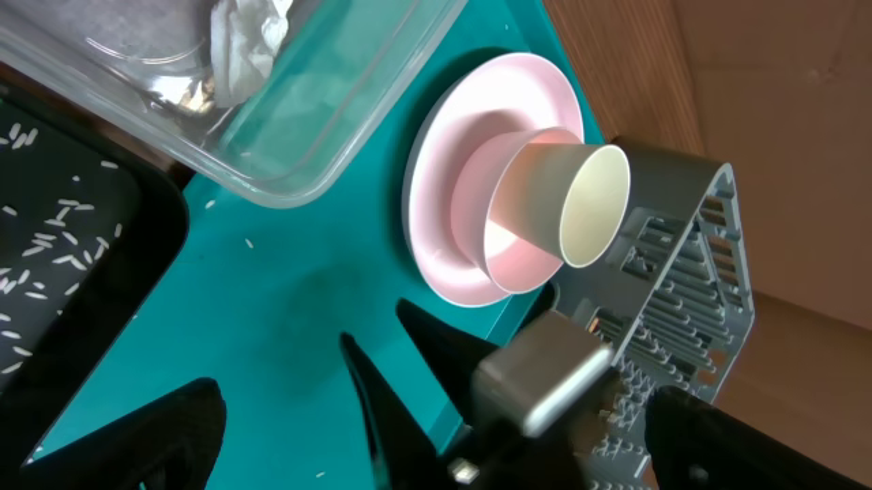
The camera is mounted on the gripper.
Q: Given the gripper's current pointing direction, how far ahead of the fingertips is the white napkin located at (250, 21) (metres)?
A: ~0.12 m
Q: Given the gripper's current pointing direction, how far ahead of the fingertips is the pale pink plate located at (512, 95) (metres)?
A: ~0.25 m
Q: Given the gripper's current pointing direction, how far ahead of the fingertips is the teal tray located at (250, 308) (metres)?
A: ~0.13 m
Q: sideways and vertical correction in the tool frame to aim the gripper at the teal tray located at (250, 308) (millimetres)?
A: 104 mm left, then 68 mm down
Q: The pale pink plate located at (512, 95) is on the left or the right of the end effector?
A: Right
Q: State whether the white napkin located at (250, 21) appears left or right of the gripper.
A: Left
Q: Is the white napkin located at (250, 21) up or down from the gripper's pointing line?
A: Up
